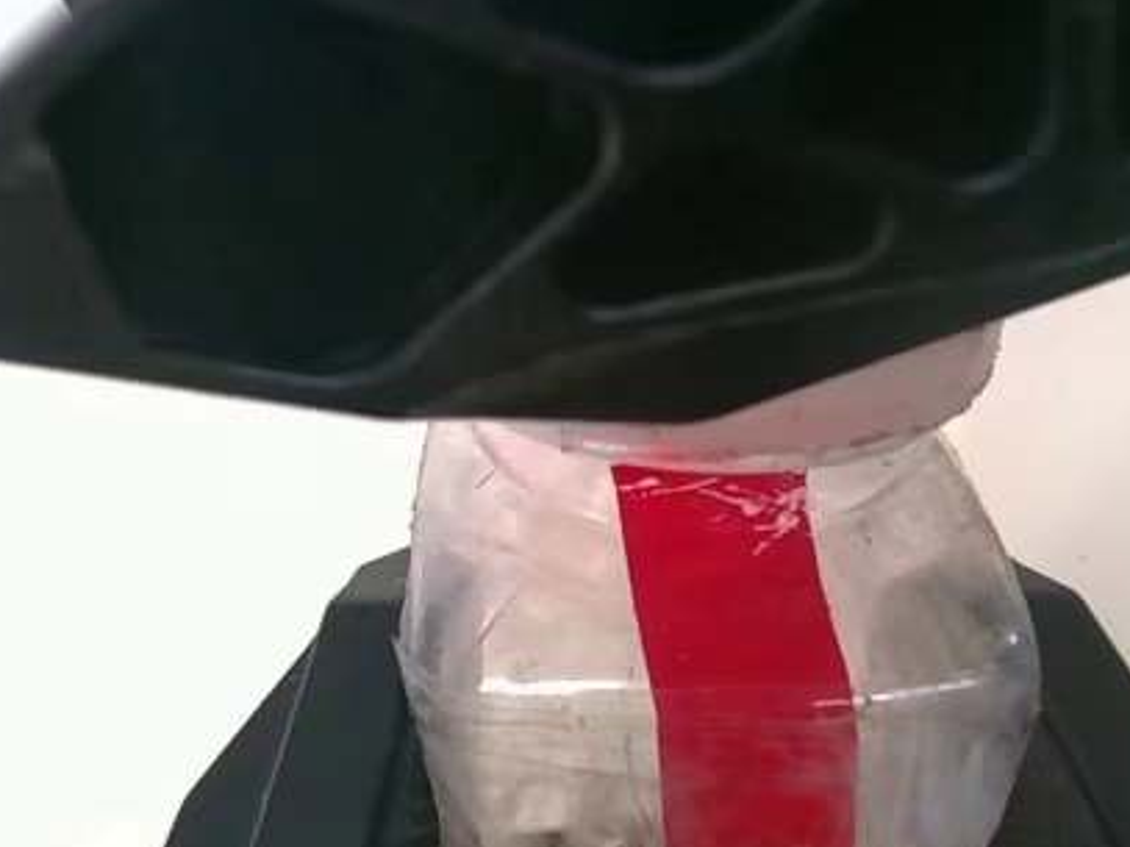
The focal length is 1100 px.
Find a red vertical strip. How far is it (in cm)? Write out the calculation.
Location: (745, 667)
Opposite edges: (664, 804), (852, 787)
Size in the image = √((852 − 664)² + (804 − 787)²) = 189 px
Actual size ≈ 1.1 cm
Depth = focal length × actual size ÷ size in the image = 1100 × 1.1 ÷ 189 = 6.4 cm
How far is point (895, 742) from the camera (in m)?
0.061
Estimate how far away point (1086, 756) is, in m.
0.061
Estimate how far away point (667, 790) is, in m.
0.062
